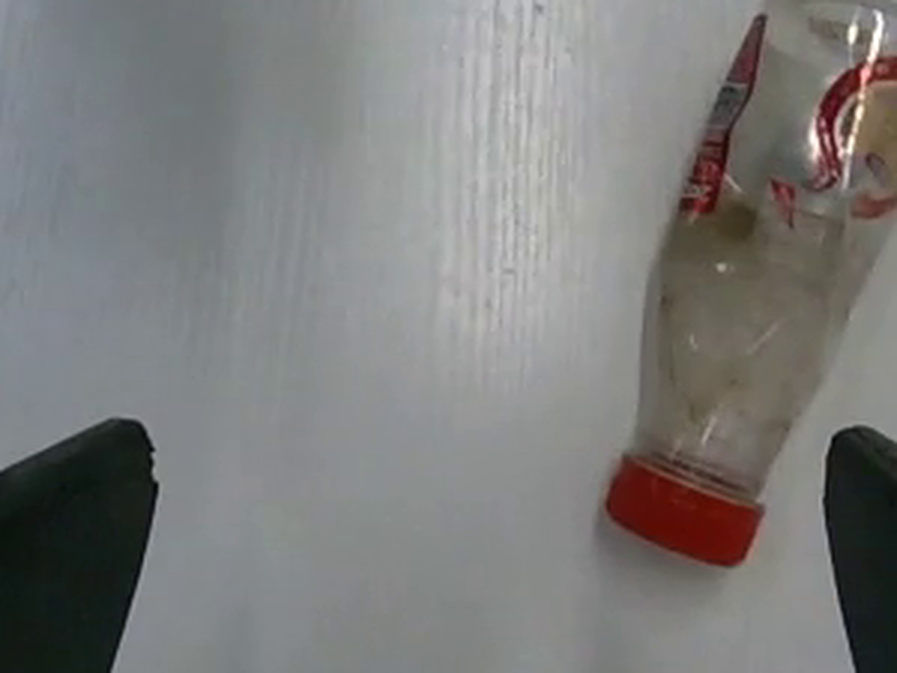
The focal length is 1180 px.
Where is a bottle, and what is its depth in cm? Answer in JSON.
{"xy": [838, 91], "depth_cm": 28.3}
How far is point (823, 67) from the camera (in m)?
0.286
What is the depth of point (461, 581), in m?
0.324
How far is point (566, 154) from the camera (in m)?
0.340
